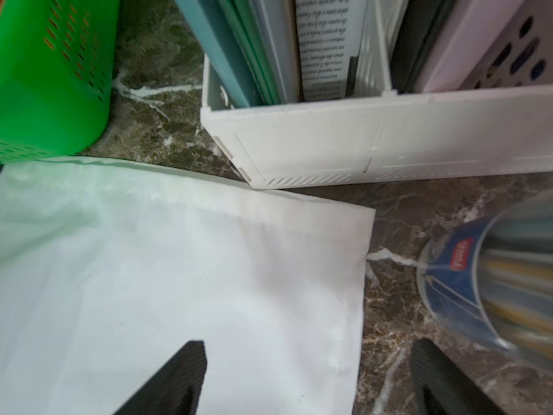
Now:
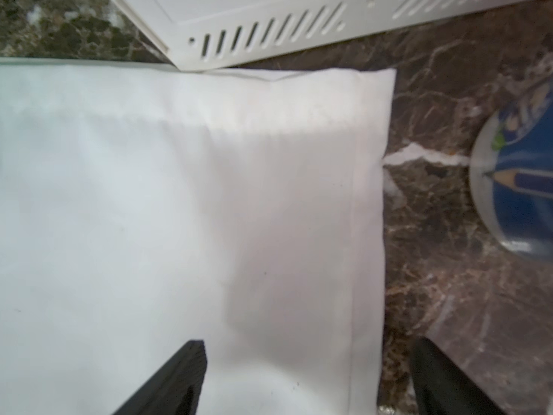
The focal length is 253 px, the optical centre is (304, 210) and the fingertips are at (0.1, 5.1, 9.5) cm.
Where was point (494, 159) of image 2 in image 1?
[427, 267]
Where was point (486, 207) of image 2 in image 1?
[424, 294]
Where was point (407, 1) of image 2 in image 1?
[385, 174]
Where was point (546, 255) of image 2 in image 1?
[460, 329]
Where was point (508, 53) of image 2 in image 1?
[442, 204]
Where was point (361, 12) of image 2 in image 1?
[359, 176]
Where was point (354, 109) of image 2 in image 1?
[351, 227]
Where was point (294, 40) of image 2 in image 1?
[320, 182]
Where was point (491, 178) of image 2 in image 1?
[424, 278]
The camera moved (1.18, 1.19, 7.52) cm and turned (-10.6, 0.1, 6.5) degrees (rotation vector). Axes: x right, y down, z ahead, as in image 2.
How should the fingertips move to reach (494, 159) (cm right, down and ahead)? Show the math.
Match in image 1: (427, 267)
Lens distortion: small
With the camera's turn undone = (427, 267) rotated by (10.6, -0.1, -6.5) degrees = (427, 205)
Parallax in x = 427 - 494 = -67 px
Pixels from centre = 427 - 304 = 123 px
Depth = (focal length * move right - pixels from centre * move ahead) / parallax = (253 * 1.18 - 123 * 7.52) / (-67) = (298.54 - 924.96) / (-67) = -626.42 / (-67) = 9.3 cm
Right of the camera = (x - centre x) * depth / focal length = (494 - 304) * 9.3 / 253 = 7.0 cm
Down from the camera = (y - centre y) * depth / focal length = (159 - 210) * 9.3 / 253 = -1.9 cm
From the fingertips = (right, down, depth) - fingertips = (7.0, -1.9, 9.3) - (0.1, 5.1, 9.5) = (6.9, -7.0, -0.2) cm
Between the fingers? no
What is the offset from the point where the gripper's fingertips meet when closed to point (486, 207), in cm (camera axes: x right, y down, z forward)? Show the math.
Match in image 1: (424, 294)
Lens distortion: small
With the camera's turn undone = (424, 294) rotated by (10.6, -0.1, -6.5) degrees = (425, 231)
Parallax in x = 425 - 486 = -61 px
Pixels from centre = 425 - 304 = 121 px
Depth = (focal length * move right - pixels from centre * move ahead) / parallax = (253 * 1.18 - 121 * 7.52) / (-61) = (298.54 - 909.92) / (-61) = -611.38 / (-61) = 10.0 cm
Right of the camera = (x - centre x) * depth / focal length = (486 - 304) * 10.0 / 253 = 7.2 cm
Down from the camera = (y - centre y) * depth / focal length = (207 - 210) * 10.0 / 253 = -0.1 cm
From the fingertips = (right, down, depth) - fingertips = (7.2, -0.1, 10.0) - (0.1, 5.1, 9.5) = (7.1, -5.2, 0.5) cm
Between the fingers? no
